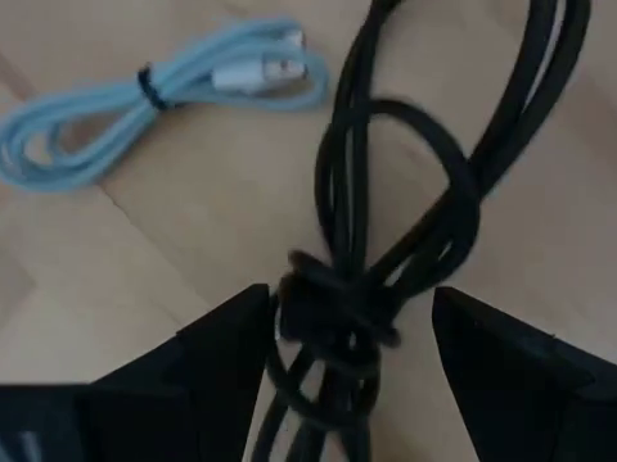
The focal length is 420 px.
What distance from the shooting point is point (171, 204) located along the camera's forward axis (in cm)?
15.0

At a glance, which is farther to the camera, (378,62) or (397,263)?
(378,62)

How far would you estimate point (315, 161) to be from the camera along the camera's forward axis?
0.139 metres

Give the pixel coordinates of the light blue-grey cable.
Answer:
(140, 108)

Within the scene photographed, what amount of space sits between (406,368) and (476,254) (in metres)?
0.044

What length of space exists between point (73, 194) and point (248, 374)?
4.48 inches

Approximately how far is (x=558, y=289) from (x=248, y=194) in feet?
0.345

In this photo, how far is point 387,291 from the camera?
11.0 cm

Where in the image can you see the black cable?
(390, 193)

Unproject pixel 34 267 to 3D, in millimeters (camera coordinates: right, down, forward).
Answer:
(-106, 14, 164)

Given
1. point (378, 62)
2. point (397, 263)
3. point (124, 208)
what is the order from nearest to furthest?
1. point (397, 263)
2. point (378, 62)
3. point (124, 208)

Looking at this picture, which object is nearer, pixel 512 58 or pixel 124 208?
pixel 512 58

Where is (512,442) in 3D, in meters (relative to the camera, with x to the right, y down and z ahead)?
(0.036, 0.037, 0.071)

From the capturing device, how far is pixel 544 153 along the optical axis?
0.412ft

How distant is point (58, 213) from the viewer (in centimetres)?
16.0

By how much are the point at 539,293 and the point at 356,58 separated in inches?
3.72

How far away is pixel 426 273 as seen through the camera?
0.107 m

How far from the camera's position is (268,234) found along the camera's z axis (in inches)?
5.68

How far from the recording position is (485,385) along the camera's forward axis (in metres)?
0.079
